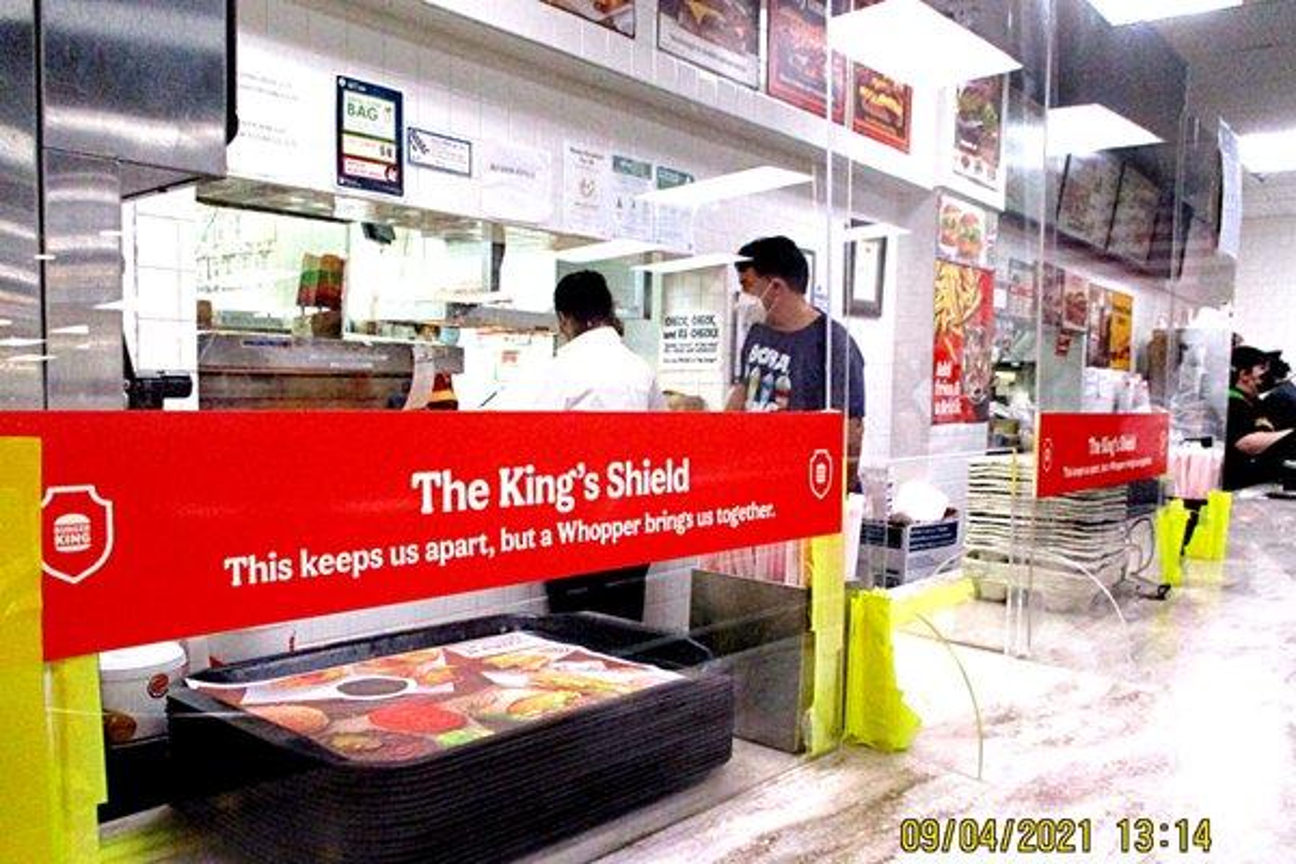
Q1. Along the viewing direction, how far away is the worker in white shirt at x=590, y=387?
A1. 13.2 feet.

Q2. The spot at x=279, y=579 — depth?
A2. 9.9 feet.

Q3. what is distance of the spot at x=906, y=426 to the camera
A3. 17.7 feet.

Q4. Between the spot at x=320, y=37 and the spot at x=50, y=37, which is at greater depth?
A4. The spot at x=320, y=37.

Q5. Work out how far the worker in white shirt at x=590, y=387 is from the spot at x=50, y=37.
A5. 6.1 feet.

